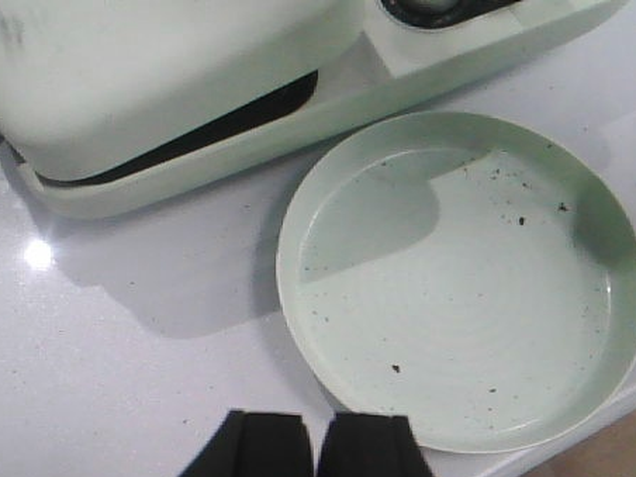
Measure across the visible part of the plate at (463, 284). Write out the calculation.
Physical span ≈ 18.7 cm
Edge pixels: (293, 197), (631, 364)
Apparent span = √((631 - 293)² + (364 - 197)²) = 377 px
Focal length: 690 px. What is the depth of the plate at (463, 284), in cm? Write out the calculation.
Depth = focal length × physical span / apparent span = 690 × 18.7 / 377 = 34.2 cm
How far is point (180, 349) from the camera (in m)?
0.349
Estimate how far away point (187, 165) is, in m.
0.321
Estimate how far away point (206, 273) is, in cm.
36.4
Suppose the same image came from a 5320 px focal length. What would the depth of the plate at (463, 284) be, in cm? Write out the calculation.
Depth = focal length × physical span / apparent span = 5320 × 18.7 / 377 = 263.9 cm
